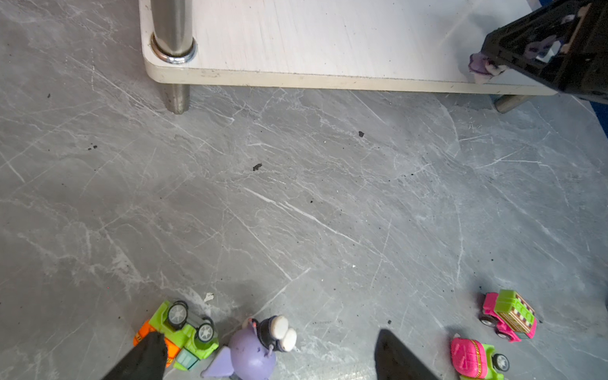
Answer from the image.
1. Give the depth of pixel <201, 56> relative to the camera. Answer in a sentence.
The distance from the camera to pixel <201, 56> is 18.3 centimetres.
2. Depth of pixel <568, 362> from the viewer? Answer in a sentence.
Pixel <568, 362> lies at roughly 33.8 centimetres from the camera.
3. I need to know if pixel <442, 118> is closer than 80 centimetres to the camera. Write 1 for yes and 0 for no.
1
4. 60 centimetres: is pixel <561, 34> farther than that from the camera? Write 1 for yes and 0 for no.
0
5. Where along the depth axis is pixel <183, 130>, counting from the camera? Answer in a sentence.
Pixel <183, 130> has a depth from the camera of 22.8 centimetres.
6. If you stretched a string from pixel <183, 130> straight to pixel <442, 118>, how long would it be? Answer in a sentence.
In the real scene, pixel <183, 130> and pixel <442, 118> are separated by 33.0 centimetres, point to point.
